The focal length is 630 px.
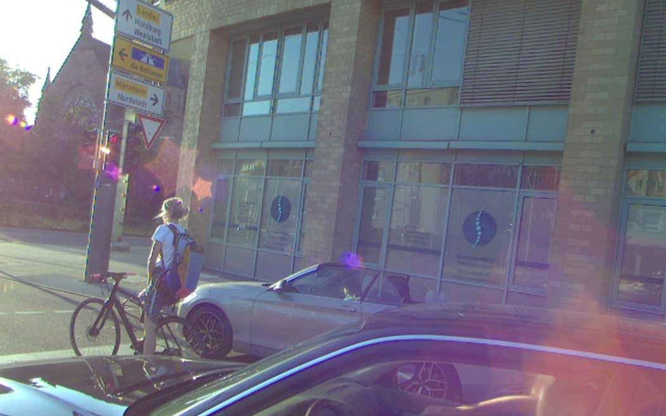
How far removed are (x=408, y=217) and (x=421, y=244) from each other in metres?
0.72

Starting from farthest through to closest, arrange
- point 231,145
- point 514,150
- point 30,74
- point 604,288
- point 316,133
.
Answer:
1. point 30,74
2. point 231,145
3. point 316,133
4. point 514,150
5. point 604,288

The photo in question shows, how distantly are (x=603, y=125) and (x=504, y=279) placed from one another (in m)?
3.34

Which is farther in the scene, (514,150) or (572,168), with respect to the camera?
(514,150)

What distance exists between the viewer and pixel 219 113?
18581 mm

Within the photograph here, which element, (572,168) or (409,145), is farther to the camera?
(409,145)

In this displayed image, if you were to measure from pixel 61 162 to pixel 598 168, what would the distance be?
1975 inches

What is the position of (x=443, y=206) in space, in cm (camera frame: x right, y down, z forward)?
(232, -2, 1393)

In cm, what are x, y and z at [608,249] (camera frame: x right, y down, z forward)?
(467, 70, 1150)

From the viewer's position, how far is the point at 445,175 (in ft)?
54.2

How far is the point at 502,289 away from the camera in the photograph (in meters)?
13.0

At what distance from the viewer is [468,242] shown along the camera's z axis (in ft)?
44.3

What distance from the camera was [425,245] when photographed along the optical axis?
14.0 metres

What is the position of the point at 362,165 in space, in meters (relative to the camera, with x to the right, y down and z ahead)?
(0.66, -0.96, 15.10)

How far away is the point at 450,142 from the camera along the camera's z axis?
1361 cm

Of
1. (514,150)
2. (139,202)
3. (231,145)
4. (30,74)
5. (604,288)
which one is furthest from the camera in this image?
(139,202)

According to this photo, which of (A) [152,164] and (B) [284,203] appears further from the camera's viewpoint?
(A) [152,164]

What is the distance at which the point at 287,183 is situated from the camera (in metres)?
16.6

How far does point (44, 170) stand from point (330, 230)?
45453 millimetres

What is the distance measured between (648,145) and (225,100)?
11.2 m

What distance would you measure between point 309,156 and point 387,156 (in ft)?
7.56

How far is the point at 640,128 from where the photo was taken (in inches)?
477

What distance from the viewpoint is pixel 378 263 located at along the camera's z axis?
48.2 ft
